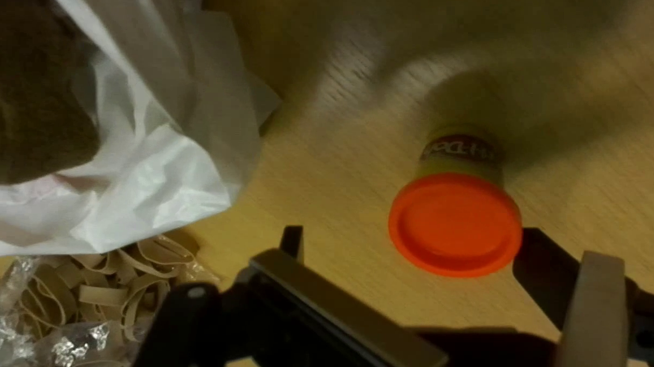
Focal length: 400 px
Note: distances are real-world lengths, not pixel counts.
Going straight from the point at (600, 233) to the point at (644, 134) covers 58mm.
The range from the camera to the point at (358, 99) is 193mm.
The small tub located at (455, 226) has a depth from the camera of 148mm.
By my estimate, the point at (37, 110) is 152mm from the camera.
The segment joining the small tub located at (455, 226) and the point at (637, 276) has a length of 134mm.
Between the point at (637, 276) and the point at (644, 134), the greater distance from the camera belongs to the point at (637, 276).
From the lens, the point at (25, 92) is about 148mm away.
